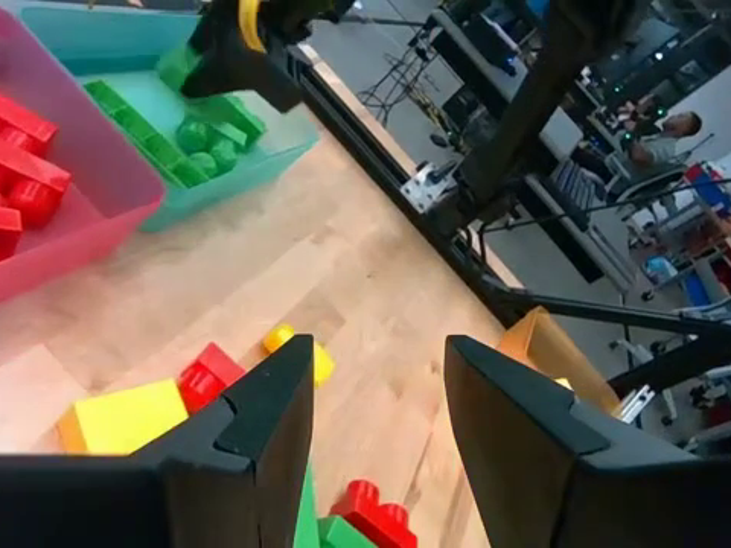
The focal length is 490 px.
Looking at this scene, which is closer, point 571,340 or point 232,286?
point 232,286

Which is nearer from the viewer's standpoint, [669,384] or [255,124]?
[255,124]

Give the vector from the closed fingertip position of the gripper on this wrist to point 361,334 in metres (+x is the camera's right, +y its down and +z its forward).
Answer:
(-0.008, 0.044, 0.416)

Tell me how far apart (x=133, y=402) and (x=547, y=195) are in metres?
1.071

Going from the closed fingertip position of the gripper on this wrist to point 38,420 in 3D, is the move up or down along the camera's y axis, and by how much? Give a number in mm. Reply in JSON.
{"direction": "down", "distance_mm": 66}

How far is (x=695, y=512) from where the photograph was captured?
0.131 feet

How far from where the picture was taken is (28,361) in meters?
0.287

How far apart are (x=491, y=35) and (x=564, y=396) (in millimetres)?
1264

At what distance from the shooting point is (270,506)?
70mm

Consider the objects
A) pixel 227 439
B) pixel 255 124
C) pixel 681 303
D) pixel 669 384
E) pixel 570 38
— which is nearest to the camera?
pixel 227 439

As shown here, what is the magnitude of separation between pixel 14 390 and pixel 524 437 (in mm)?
308

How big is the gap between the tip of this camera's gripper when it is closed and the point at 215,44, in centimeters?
27.0

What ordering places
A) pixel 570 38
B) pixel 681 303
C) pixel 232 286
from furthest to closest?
1. pixel 681 303
2. pixel 570 38
3. pixel 232 286

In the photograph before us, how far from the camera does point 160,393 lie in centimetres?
30.2

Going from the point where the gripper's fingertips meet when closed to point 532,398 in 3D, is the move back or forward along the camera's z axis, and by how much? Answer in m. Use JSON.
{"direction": "back", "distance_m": 0.035}

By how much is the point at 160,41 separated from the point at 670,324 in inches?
28.94

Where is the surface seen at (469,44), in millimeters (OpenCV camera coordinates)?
(240, -532, 1164)

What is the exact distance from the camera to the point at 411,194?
77.0 centimetres

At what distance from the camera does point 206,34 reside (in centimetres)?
37.7

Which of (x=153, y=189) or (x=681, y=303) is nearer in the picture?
(x=153, y=189)

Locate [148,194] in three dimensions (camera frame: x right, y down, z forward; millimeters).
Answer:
(-161, -59, 355)

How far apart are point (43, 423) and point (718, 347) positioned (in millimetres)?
771

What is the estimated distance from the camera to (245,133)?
0.550m

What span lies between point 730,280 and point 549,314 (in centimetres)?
481.4

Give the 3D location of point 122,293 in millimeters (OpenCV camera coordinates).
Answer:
(-182, 14, 357)

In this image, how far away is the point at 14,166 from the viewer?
0.315 m

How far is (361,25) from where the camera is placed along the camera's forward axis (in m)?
4.192
